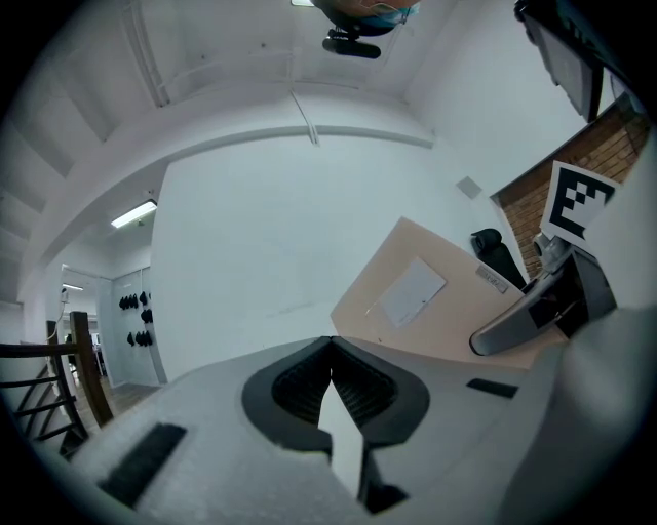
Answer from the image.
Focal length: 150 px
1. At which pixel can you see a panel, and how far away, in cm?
<432, 298>, 17.2 centimetres
